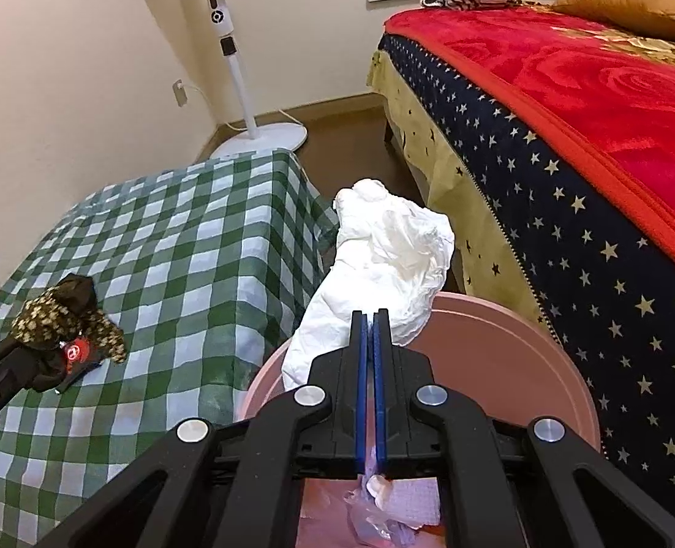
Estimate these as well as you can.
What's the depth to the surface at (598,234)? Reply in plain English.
18 cm from the camera.
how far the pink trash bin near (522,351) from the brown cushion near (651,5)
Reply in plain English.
approx 65 cm
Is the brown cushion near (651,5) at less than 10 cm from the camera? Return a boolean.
False
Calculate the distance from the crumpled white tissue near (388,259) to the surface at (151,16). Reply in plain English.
133 cm
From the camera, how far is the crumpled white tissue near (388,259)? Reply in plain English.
14 cm or so.
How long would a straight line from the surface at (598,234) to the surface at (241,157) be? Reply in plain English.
I'd say 49 cm.
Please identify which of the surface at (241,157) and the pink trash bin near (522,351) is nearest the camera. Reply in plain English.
The pink trash bin near (522,351), I think.
